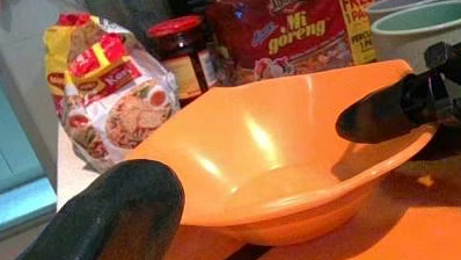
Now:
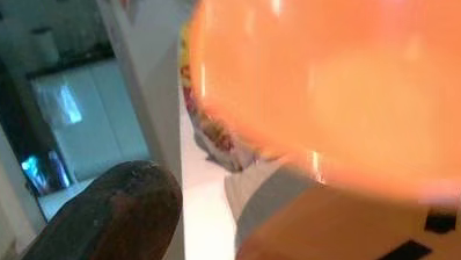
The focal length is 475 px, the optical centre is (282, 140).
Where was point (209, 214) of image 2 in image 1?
hidden
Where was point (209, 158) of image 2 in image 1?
[86, 166]
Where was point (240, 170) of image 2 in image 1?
hidden
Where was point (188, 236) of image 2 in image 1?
hidden
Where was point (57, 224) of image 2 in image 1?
on the gripper
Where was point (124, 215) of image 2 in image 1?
on the gripper
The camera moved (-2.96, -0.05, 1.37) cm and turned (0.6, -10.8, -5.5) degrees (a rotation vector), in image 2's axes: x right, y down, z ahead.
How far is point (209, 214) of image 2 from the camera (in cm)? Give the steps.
In image 1: hidden, so can't triangulate
Depth by eye ≈ 36.8 cm
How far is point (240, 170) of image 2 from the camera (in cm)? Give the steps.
In image 1: hidden, so can't triangulate
Depth by eye ≈ 43.2 cm
